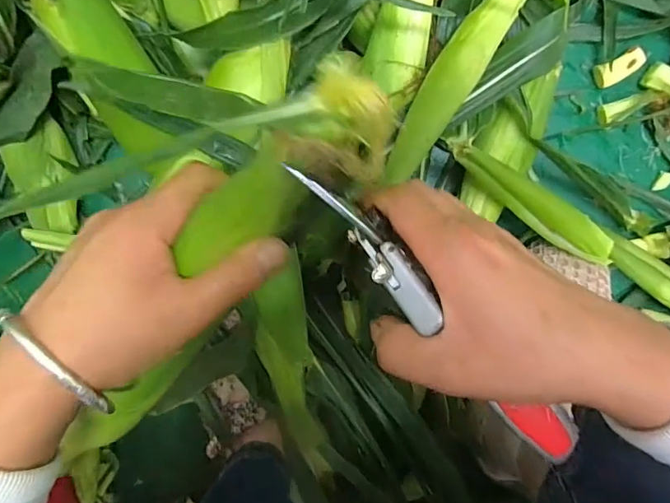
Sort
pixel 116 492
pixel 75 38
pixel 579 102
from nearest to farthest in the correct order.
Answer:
pixel 75 38 → pixel 579 102 → pixel 116 492

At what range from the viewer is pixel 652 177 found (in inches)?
18.47

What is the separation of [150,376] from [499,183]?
0.29 meters

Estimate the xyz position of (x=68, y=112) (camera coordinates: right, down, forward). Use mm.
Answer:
(-239, -127, 426)

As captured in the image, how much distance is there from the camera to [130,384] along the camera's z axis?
26.0 centimetres

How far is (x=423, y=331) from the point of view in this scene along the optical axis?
0.21 m

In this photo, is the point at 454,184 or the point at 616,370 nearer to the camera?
the point at 616,370

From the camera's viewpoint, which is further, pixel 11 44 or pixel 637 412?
pixel 11 44

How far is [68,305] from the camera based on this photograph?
0.684 feet

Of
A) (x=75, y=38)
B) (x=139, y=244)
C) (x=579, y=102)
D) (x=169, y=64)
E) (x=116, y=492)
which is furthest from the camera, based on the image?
(x=116, y=492)

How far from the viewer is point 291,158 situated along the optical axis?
0.21m

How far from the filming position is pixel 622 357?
0.18 meters

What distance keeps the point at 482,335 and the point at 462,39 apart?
253mm

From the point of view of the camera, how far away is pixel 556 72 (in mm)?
391

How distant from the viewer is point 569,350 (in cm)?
18.5

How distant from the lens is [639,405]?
184 millimetres

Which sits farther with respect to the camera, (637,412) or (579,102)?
(579,102)

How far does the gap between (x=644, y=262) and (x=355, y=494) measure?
339 millimetres

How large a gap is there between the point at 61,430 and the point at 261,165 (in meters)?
0.14

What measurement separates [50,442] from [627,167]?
1.692 feet

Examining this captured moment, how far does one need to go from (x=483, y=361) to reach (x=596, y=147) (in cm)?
37.3

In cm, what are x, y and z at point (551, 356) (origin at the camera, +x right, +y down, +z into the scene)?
(8.5, 4.0, 18.7)

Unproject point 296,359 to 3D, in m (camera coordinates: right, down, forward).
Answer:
(-0.031, 0.087, 0.401)
